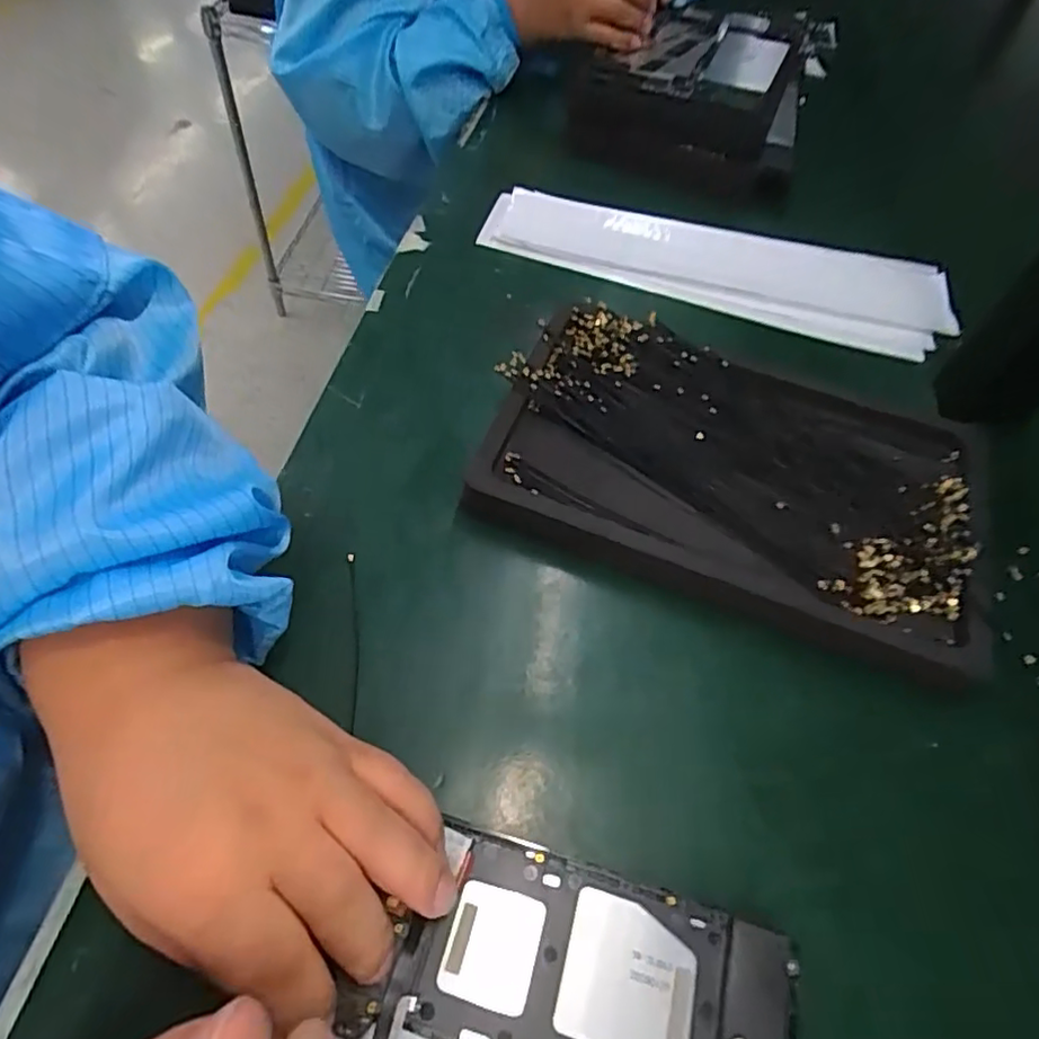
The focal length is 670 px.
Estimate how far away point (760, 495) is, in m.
0.324
